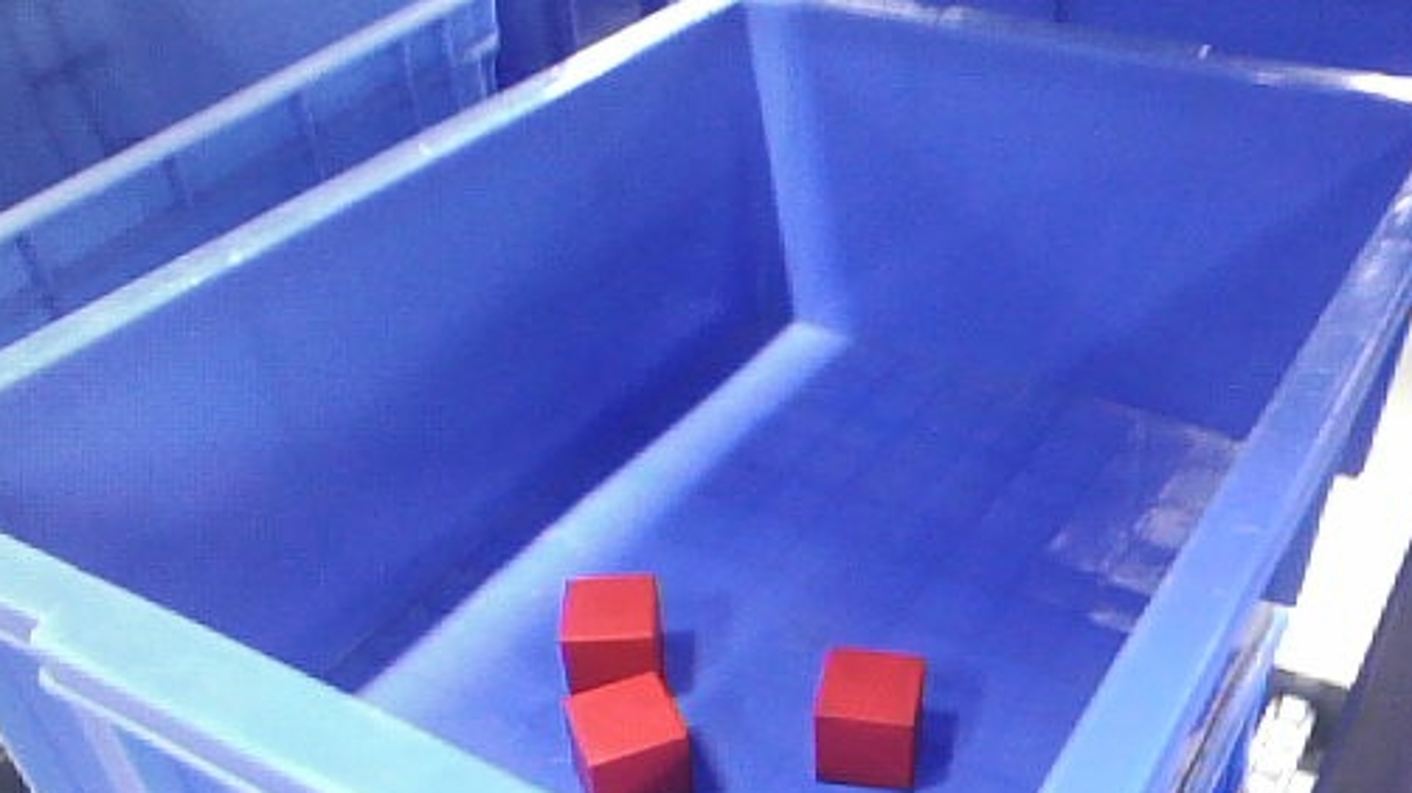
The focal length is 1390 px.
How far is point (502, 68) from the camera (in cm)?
73.1
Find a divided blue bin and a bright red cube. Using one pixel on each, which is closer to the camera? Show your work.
Divided blue bin: pixel (960, 347), depth ~ 69.7 cm
Bright red cube: pixel (611, 631), depth ~ 51.3 cm
Depths: 51.3 < 69.7
Closer to the camera: bright red cube
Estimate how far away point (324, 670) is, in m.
0.543
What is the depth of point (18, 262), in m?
0.506
